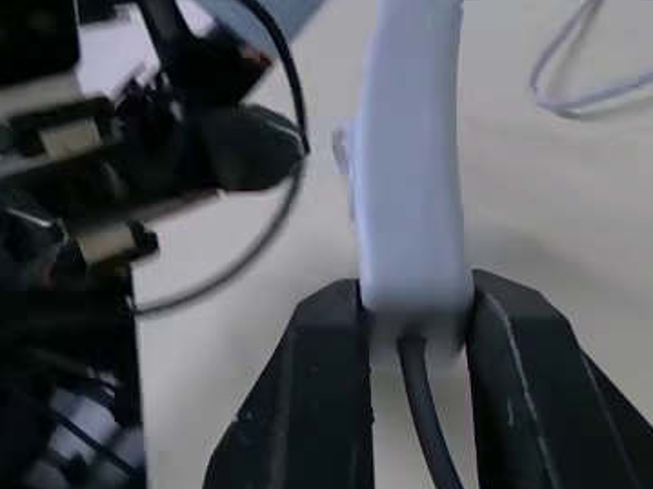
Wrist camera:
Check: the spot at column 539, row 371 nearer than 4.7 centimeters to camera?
nope
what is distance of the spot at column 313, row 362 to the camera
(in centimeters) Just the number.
7.2
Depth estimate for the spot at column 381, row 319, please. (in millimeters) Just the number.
89
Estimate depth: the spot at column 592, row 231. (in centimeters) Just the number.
25.1
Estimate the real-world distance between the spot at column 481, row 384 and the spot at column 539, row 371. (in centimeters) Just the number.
1.4
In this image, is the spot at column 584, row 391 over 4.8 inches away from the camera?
nope
